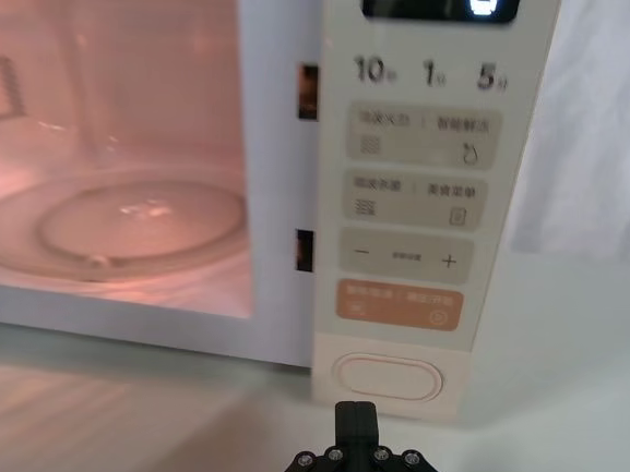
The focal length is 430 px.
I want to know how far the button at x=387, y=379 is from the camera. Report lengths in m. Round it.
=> 0.23 m
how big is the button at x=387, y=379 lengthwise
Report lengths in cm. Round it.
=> 6 cm
